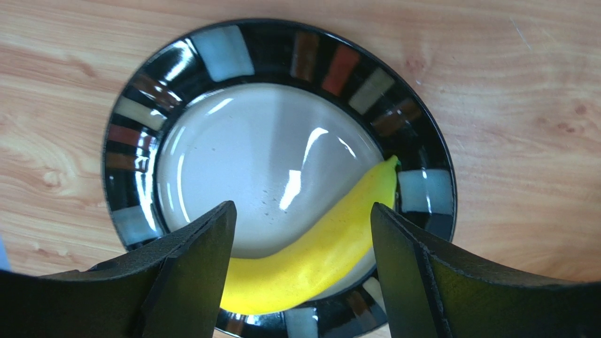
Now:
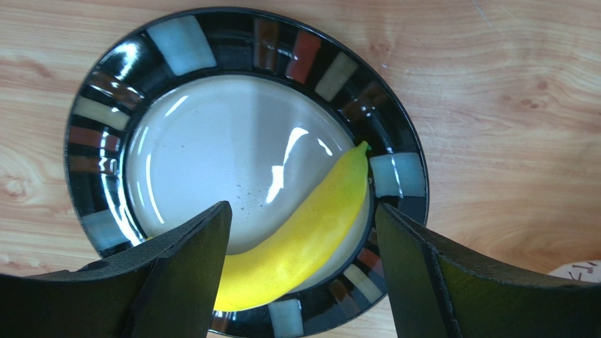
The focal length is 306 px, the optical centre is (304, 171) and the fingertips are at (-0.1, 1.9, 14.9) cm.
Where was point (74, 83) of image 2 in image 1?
[116, 83]
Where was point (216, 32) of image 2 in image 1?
[257, 42]
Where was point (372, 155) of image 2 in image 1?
[400, 169]
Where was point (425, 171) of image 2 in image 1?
[454, 189]
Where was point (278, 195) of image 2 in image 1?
[302, 203]
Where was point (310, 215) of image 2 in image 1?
[335, 225]
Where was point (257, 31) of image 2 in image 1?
[296, 44]
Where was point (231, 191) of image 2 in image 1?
[257, 196]
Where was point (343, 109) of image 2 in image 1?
[376, 123]
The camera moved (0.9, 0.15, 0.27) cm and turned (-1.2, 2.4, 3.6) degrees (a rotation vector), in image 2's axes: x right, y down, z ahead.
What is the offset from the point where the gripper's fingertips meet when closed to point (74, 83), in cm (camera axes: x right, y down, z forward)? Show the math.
In image 1: (116, 83)
Lens distortion: small
With the camera's turn undone = (116, 83) rotated by (1.2, -2.4, -3.6) degrees = (91, 86)
Parallax in x = 91 - 74 = 17 px
Pixels from centre = 91 - 304 = -213 px
Depth = (focal length · move right - pixels from centre · move ahead) / parallax = (306 · 0.9 - (-213) · 0.27) / 17 = (275.4 - (-57.51)) / 17 = 332.91 / 17 = 19.6 cm
Right of the camera ≈ -15.0 cm
Down from the camera ≈ -5.7 cm
Offset = (right, down, depth) - fingertips = (-15.0, -5.7, 19.6) - (-0.1, 1.9, 14.9) = (-14.9, -7.6, 4.7) cm
If I closed now, would that point be between the fingertips? no
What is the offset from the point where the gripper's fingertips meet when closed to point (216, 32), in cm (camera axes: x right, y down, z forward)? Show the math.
In image 1: (257, 42)
Lens distortion: small
With the camera's turn undone = (257, 42) rotated by (1.2, -2.4, -3.6) degrees = (235, 37)
Parallax in x = 235 - 216 = 19 px
Pixels from centre = 235 - 304 = -69 px
Depth = (focal length · move right - pixels from centre · move ahead) / parallax = (306 · 0.9 - (-69) · 0.27) / 19 = (275.4 - (-18.63)) / 19 = 294.03 / 19 = 15.5 cm
Right of the camera ≈ -4.5 cm
Down from the camera ≈ -7.2 cm
Offset = (right, down, depth) - fingertips = (-4.5, -7.2, 15.5) - (-0.1, 1.9, 14.9) = (-4.4, -9.1, 0.6) cm
If I closed now, would that point be between the fingertips? no
